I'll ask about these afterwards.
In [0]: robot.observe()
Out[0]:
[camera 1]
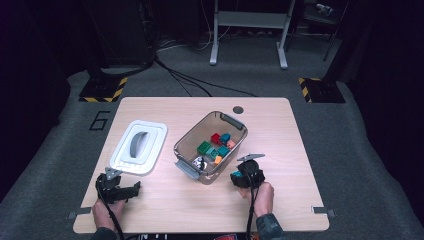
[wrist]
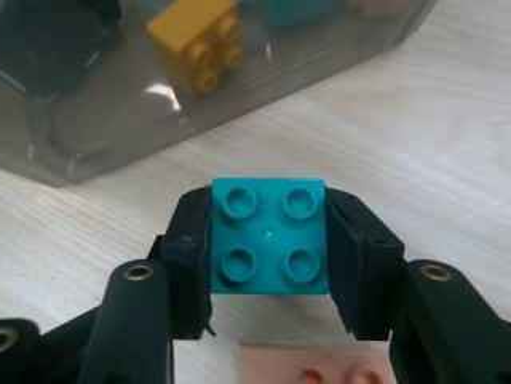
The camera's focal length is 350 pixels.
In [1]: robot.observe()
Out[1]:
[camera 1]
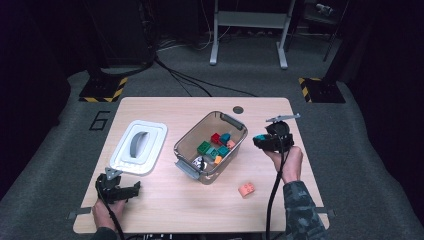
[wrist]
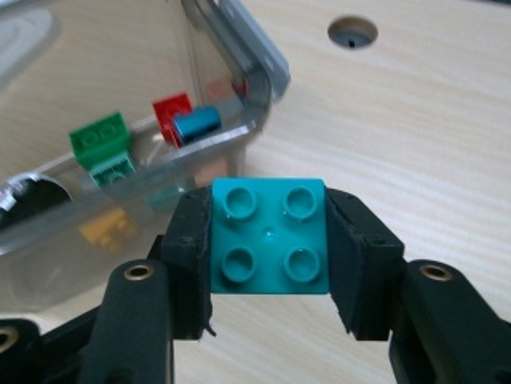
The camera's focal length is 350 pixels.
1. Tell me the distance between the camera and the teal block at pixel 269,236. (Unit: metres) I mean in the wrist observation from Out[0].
0.084 metres
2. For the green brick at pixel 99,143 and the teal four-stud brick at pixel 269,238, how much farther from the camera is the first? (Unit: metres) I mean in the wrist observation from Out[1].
0.196 metres
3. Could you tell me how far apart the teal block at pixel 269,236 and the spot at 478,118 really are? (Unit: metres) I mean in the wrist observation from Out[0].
0.120 metres
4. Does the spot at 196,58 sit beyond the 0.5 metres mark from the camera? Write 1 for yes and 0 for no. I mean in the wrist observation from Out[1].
0
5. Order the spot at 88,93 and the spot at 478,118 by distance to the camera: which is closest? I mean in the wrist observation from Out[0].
the spot at 88,93
